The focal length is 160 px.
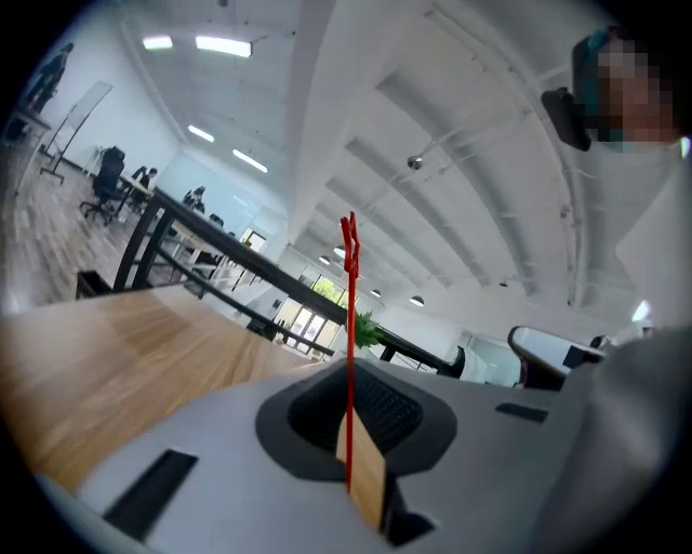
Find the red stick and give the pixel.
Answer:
[349,325]

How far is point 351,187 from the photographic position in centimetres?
401.4

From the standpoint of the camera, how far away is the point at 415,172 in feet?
8.438

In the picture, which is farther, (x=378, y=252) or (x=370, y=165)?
(x=378, y=252)

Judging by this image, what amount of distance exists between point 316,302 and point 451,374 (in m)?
0.881

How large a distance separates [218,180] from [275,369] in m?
6.233

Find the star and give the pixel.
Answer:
(349, 232)

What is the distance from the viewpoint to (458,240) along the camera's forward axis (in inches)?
134.94

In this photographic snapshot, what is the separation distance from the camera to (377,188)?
350.5cm

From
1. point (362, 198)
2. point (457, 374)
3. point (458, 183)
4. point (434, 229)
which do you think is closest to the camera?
point (457, 374)

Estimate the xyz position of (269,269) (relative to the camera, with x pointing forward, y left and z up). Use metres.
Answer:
(0.662, 0.328, 0.031)

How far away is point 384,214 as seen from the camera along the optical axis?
14.118 ft

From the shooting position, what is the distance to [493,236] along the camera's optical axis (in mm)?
2585

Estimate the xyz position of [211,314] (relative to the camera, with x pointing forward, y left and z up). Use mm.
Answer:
(508, 510, -141)

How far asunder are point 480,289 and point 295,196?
5.880 metres

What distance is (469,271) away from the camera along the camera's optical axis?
13.018 feet

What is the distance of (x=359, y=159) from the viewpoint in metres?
2.798

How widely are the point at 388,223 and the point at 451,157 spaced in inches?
111.34

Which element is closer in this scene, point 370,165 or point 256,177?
point 370,165
